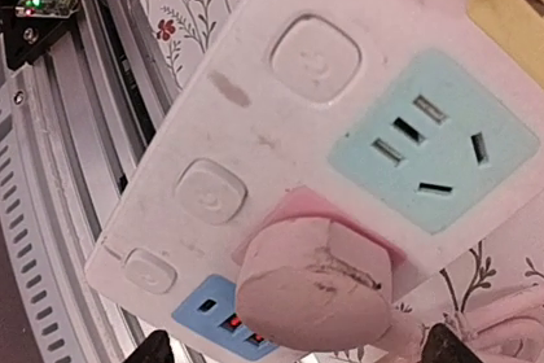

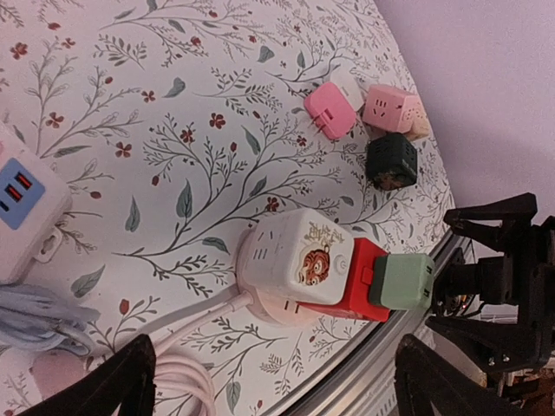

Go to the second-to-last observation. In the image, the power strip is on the right.
